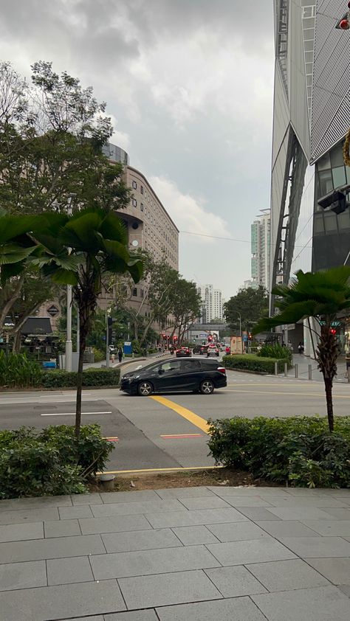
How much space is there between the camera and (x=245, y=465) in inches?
254

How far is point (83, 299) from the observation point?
6.14 meters

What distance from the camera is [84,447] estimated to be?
5.80 meters

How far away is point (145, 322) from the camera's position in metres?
75.1

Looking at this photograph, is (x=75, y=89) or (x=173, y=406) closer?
(x=173, y=406)

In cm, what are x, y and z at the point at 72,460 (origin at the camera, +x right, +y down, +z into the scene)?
(-118, 174, 563)

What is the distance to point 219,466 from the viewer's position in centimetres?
756

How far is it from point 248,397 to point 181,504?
39.9 ft

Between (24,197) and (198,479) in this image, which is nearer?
(198,479)

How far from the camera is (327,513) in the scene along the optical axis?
15.9ft

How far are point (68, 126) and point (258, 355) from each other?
80.3 feet

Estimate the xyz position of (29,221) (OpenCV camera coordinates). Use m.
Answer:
(-1.68, -1.02, 5.60)

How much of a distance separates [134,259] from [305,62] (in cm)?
4769

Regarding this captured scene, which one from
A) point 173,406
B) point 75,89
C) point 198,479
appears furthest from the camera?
point 75,89

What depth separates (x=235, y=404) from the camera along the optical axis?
1504 centimetres

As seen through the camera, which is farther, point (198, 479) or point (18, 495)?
point (198, 479)

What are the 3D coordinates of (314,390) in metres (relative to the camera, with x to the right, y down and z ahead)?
(5.72, 3.29, 20.00)

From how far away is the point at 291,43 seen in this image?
55.1m

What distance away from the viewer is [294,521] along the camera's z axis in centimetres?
451

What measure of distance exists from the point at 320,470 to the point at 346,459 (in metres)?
0.42

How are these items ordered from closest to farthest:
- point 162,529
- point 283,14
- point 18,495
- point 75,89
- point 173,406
point 162,529, point 18,495, point 173,406, point 75,89, point 283,14

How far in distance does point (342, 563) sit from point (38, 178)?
69.8ft

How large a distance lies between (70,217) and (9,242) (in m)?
0.78
